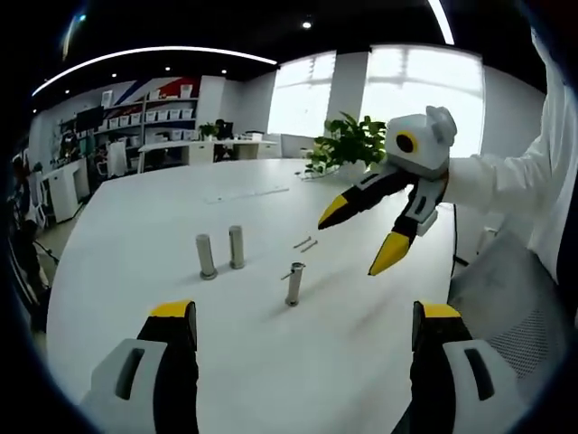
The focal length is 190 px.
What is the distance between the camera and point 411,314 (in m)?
0.228

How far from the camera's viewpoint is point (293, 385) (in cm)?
13.4

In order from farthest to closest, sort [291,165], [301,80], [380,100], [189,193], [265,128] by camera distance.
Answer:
[265,128] > [301,80] > [380,100] > [291,165] > [189,193]

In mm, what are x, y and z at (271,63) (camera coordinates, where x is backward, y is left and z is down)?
(-3424, 707, -3765)

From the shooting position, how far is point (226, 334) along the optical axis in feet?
0.573

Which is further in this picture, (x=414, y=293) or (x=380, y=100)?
(x=380, y=100)

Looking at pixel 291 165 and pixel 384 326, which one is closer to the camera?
pixel 384 326

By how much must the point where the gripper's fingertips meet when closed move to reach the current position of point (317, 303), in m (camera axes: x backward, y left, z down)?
(-0.126, -0.019, 0.053)

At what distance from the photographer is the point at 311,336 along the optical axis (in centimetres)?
19.2

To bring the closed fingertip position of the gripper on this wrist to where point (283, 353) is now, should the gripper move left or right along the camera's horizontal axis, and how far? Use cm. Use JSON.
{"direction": "left", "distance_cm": 2.2}

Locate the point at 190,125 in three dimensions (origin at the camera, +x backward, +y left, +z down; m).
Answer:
(-4.070, 2.987, -2.569)

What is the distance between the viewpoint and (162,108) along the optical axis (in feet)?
10.866

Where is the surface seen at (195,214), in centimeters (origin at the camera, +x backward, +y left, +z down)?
(-41.2, 25.3, -1.4)

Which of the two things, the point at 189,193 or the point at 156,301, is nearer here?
the point at 156,301

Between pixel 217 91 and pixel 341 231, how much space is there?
5786mm

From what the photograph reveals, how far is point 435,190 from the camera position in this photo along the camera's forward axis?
17.5cm

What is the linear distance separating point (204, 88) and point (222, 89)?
56.3cm

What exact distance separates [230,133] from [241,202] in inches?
142.43

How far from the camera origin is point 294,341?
7.24 inches

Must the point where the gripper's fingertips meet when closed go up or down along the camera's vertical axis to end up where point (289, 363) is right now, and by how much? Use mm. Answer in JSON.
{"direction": "down", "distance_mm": 89}

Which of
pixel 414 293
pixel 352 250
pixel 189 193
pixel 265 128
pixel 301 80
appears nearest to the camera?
pixel 414 293

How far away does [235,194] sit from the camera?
1.865 ft

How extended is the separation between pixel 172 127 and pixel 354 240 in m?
5.415

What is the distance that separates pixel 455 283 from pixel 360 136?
794 millimetres

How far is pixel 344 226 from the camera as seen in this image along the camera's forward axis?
470mm

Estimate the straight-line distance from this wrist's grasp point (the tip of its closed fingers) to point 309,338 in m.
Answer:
0.106

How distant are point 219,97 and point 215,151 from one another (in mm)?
2155
